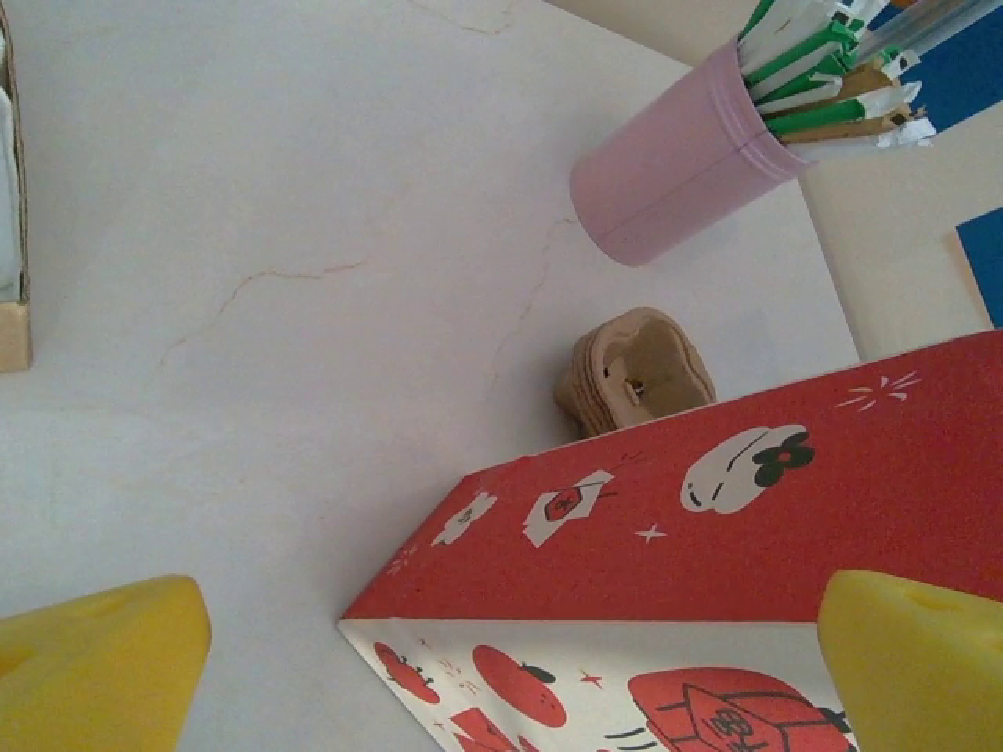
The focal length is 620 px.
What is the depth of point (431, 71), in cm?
44.4
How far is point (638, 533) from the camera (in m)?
0.180
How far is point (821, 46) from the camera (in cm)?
33.2
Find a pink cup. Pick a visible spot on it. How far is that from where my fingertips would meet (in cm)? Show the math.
Where the fingertips would meet: at (512, 604), depth ≈ 9.4 cm
Pink cup: at (695, 155), depth ≈ 41.4 cm
Forward = object depth − fingertip depth = 41.4 − 9.4 = 32.0 cm
Right of the fingertips ≈ 12.9 cm
Down from the fingertips ≈ -18.3 cm
Total distance = √(forward² + right² + down²) = √(32.0² + 12.9² + (-18.3)²) = 39.1 cm
